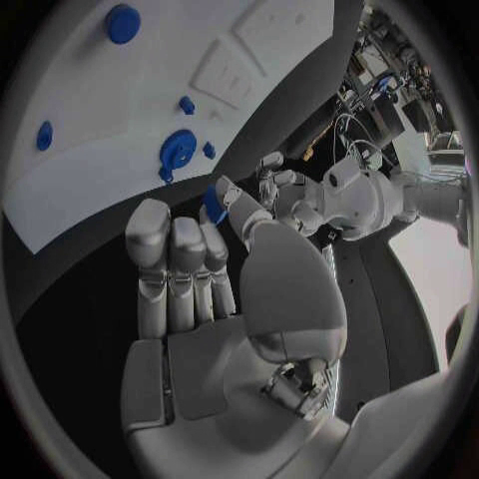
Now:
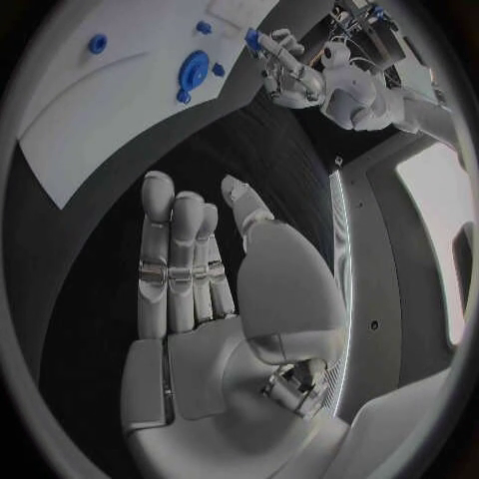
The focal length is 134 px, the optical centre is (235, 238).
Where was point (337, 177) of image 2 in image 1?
[330, 251]
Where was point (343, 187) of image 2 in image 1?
[335, 262]
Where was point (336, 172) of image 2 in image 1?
[329, 246]
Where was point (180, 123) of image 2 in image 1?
[165, 194]
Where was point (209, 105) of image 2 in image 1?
[199, 179]
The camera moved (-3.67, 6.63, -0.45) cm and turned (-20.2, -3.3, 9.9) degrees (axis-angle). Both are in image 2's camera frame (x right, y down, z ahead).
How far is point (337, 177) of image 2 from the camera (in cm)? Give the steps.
Same point in image 1: (330, 251)
Lens distortion: too large to triangulate
Depth ≈ 186.1 cm
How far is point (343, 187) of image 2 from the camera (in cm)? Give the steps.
Same point in image 1: (335, 262)
Lens distortion: too large to triangulate
Depth ≈ 168.8 cm
